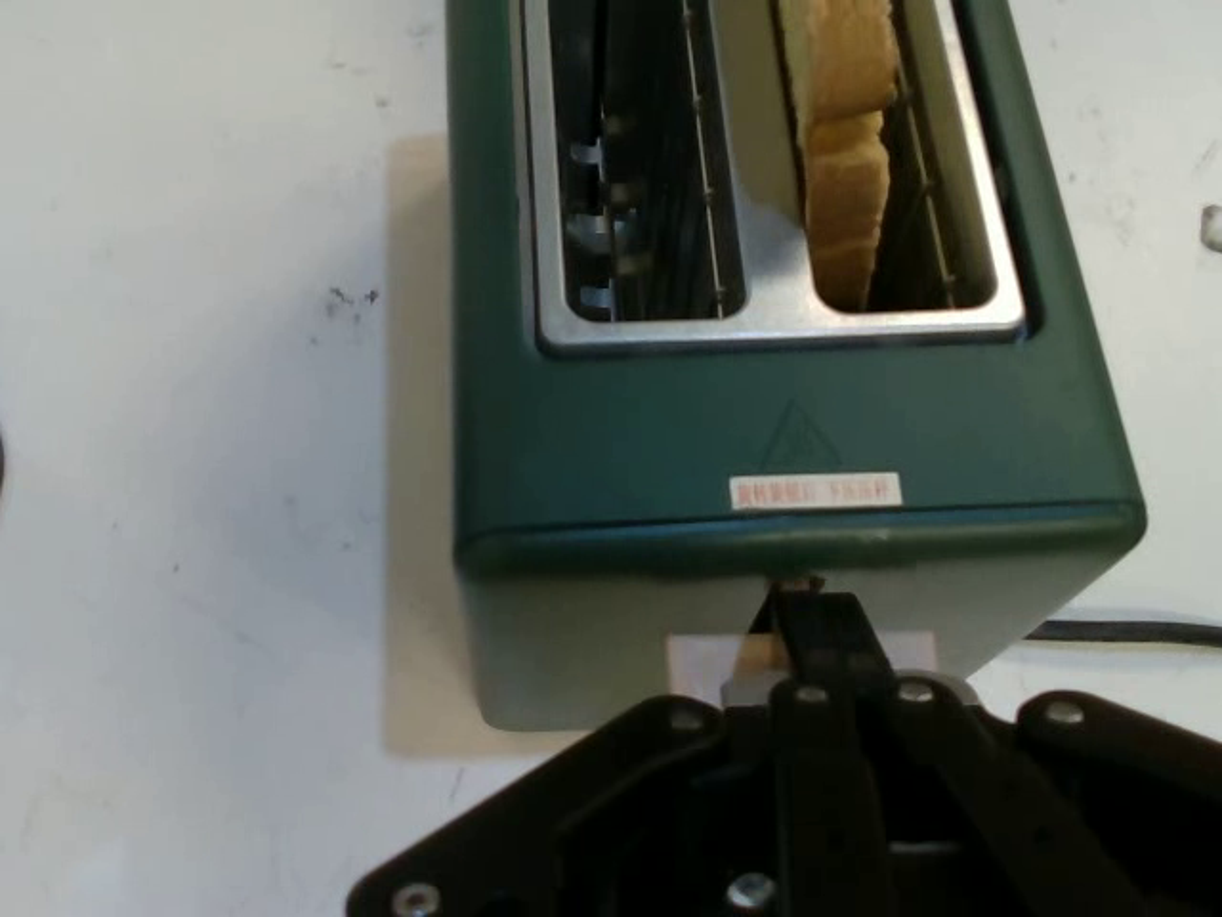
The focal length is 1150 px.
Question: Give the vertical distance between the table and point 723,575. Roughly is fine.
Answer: 16 cm.

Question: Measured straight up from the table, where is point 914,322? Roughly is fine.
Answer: 16 cm.

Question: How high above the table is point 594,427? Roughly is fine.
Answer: 16 cm.

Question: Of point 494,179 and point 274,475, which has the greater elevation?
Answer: Point 494,179.

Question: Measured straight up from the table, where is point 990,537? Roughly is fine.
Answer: 16 cm.

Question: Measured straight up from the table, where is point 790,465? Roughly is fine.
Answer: 16 cm.

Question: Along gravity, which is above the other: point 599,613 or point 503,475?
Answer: Point 503,475.

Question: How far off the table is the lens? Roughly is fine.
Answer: 35 cm.

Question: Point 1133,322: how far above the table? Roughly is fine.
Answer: 0 cm.

